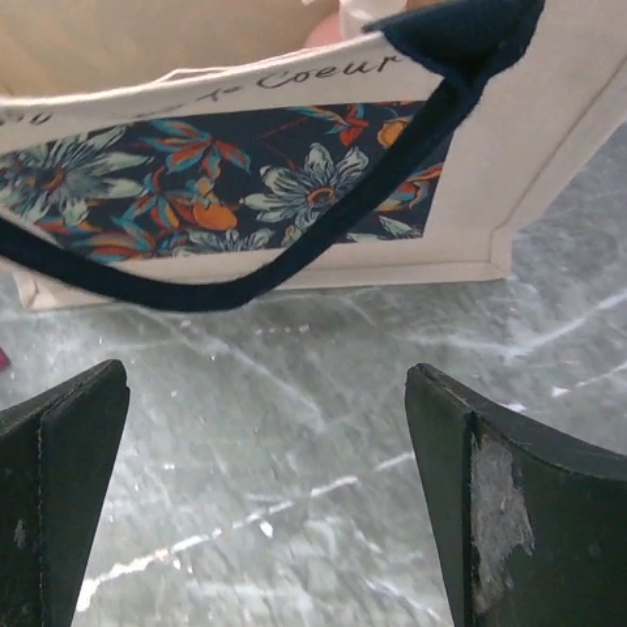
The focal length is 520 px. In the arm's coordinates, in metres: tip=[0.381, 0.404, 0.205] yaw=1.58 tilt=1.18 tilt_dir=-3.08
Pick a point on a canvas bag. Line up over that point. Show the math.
Canvas bag: pixel (463, 42)
Spot straight below the gripper: (316, 422)
Error right in the image ≈ 0.050 m
Error up in the image ≈ 0.066 m
Image right, in the arm's axes = (cos(yaw), sin(yaw)) = (cos(1.58), sin(1.58)) = (-0.009, 1.000)
Image up, in the arm's axes = (-sin(yaw), cos(yaw)) = (-1.000, -0.009)
Move = error right × image right + error up × image up = 0.050 × (-0.009, 1.000) + 0.066 × (-1.000, -0.009) = (-0.066, 0.049) m
New position = tip + move = (0.381, 0.404) + (-0.066, 0.049) = (0.315, 0.453) m
Length of the move = √((-0.066)² + 0.049²) = 0.082 m
Lined up to begin with (within 0.02 m)? 0.082 ≥ 0.02, so no
